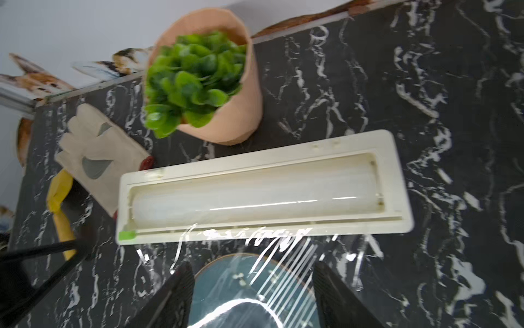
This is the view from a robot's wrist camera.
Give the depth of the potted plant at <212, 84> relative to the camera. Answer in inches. 7.1
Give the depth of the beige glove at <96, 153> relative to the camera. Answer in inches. 15.3
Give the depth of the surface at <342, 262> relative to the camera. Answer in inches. 9.6
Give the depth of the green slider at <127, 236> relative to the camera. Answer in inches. 10.6
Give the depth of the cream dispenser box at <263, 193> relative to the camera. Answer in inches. 8.8
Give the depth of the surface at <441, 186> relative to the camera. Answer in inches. 9.0
